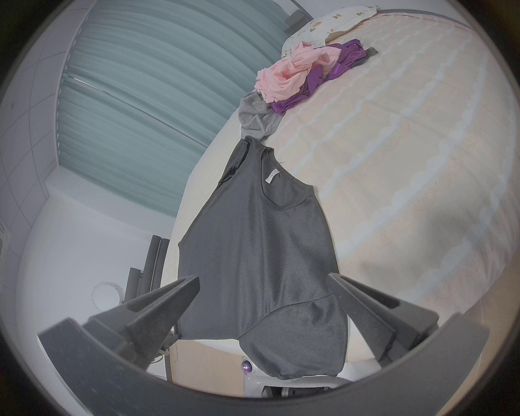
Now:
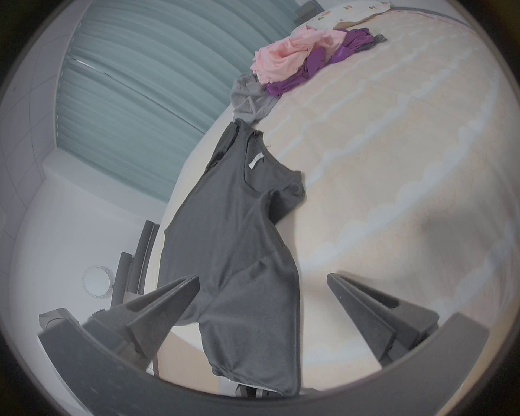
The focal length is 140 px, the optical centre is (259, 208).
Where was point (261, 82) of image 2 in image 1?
[266, 101]
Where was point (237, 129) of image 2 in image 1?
[247, 146]
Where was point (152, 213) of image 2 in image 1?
[158, 227]
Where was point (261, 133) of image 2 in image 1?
[272, 150]
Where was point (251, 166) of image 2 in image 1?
[268, 181]
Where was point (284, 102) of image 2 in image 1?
[290, 120]
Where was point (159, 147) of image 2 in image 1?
[162, 162]
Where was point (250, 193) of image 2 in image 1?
[271, 206]
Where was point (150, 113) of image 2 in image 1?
[151, 129]
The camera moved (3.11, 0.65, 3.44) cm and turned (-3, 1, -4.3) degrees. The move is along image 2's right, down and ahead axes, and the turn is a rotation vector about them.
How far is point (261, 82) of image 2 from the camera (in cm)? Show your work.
Match in image 1: (266, 101)
Lens distortion: too large to triangulate
Estimated depth ≈ 28.3 cm
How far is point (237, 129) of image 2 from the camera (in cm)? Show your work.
Match in image 1: (247, 146)
Lens distortion: too large to triangulate
Estimated depth ≈ 33.2 cm
